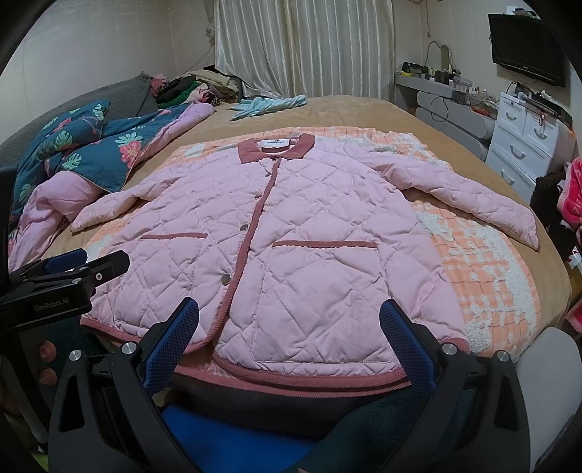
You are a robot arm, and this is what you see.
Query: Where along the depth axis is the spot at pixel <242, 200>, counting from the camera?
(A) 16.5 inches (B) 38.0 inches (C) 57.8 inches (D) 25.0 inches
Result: A
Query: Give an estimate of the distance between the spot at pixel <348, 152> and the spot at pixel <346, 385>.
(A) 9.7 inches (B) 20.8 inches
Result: B
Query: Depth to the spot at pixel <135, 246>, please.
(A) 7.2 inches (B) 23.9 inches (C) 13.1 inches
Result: C
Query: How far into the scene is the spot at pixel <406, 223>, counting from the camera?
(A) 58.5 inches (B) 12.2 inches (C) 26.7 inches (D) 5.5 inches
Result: B
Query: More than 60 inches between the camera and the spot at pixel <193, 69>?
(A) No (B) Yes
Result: B
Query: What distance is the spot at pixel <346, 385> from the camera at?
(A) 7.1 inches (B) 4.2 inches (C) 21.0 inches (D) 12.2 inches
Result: A
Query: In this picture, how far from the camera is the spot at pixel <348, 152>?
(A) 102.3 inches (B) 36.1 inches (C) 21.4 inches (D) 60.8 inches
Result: C
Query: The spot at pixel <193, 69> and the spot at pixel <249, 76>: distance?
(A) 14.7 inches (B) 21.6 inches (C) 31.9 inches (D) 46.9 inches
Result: C
